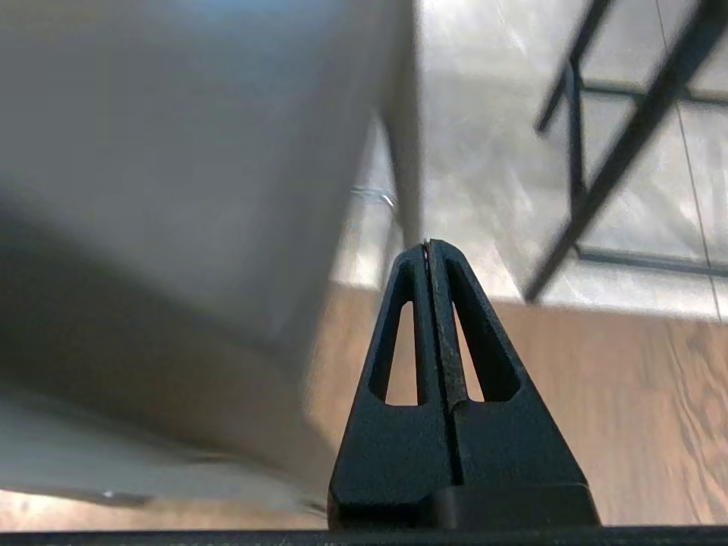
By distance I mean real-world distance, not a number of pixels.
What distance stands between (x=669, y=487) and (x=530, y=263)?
0.39 meters

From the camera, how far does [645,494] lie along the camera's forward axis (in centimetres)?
66.0

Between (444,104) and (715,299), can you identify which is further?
(444,104)

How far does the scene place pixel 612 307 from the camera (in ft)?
2.59

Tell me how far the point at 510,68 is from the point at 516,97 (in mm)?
89

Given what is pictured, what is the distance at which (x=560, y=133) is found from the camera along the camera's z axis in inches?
38.34

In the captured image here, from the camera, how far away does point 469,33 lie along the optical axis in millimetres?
1138

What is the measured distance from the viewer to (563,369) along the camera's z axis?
2.471ft

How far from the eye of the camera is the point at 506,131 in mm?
987

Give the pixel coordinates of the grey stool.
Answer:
(166,190)

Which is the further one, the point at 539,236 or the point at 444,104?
the point at 444,104

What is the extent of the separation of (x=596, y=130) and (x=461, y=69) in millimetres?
327

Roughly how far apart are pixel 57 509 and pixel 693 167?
123.6 centimetres

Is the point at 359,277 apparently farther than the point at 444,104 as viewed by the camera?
No

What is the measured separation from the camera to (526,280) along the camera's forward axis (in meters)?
0.83

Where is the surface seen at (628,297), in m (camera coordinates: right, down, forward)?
(0.445, 0.041, 0.795)

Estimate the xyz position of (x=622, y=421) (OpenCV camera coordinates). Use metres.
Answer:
(0.388, 0.222, 0.708)

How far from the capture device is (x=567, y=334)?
77.8 centimetres
